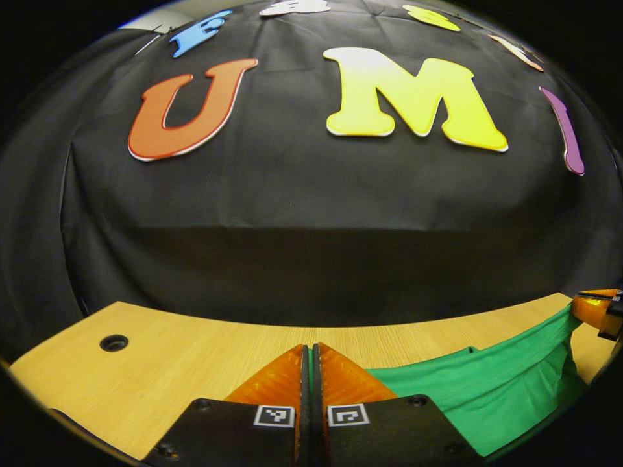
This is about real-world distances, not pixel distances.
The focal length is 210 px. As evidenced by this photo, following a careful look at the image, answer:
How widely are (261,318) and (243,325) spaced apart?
0.110 feet

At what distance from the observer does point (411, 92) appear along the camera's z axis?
0.248 meters

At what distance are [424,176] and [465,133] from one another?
6.11 inches

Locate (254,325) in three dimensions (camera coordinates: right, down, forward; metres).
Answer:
(-0.090, 0.162, 0.286)

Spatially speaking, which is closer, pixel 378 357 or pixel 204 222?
pixel 378 357

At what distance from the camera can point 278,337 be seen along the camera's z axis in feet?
0.852

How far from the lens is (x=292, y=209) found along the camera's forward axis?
0.268m

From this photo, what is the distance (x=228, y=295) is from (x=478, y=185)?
462 millimetres

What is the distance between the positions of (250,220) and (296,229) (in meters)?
0.065

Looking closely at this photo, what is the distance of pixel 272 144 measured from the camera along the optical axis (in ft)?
0.850

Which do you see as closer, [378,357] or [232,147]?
[378,357]

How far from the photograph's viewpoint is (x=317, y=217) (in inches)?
10.65

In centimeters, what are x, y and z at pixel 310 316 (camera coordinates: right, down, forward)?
(-0.2, 14.4, 29.3)

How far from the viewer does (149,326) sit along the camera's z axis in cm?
23.4

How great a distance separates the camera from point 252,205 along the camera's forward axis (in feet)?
0.874

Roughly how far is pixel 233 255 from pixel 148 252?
0.569 ft

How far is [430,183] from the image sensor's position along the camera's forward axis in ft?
0.871

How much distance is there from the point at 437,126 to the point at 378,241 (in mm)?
249

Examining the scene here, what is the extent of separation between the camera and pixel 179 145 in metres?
0.270

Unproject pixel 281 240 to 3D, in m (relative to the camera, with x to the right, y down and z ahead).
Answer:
(-0.040, 0.010, 0.279)
